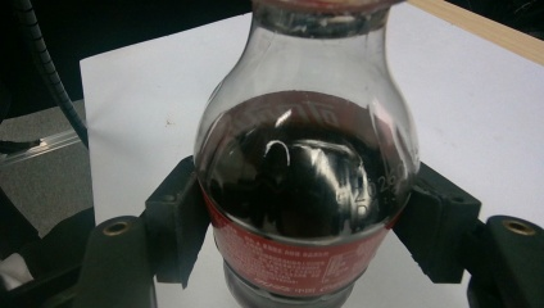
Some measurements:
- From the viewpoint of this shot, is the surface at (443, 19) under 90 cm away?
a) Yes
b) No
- a) Yes
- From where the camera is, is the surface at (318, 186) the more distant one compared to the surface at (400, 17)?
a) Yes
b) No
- b) No
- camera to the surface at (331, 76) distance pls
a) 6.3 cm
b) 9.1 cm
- a) 6.3 cm
